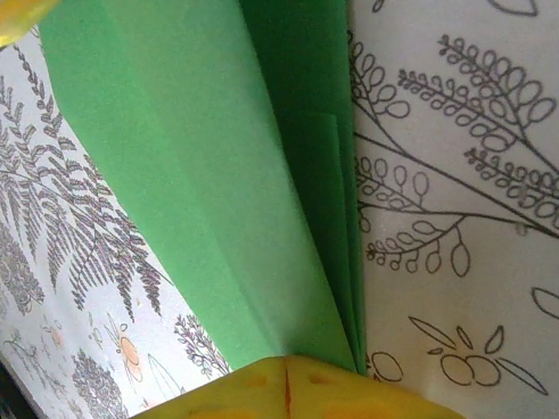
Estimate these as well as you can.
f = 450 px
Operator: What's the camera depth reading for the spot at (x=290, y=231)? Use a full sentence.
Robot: The photo places the spot at (x=290, y=231) at a depth of 0.074 metres.
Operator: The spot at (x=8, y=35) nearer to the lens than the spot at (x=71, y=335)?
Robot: yes
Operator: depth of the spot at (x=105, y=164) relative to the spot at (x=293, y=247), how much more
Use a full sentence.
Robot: The range offset of the spot at (x=105, y=164) beyond the spot at (x=293, y=247) is 0.041 metres.
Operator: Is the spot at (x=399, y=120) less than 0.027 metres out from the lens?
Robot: no
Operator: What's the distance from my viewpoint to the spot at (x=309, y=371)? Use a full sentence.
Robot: From where the picture was taken, the spot at (x=309, y=371) is about 0.080 metres away.
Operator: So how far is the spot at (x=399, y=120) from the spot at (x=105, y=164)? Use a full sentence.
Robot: The 3D distance between the spot at (x=399, y=120) and the spot at (x=105, y=164) comes to 0.084 metres.
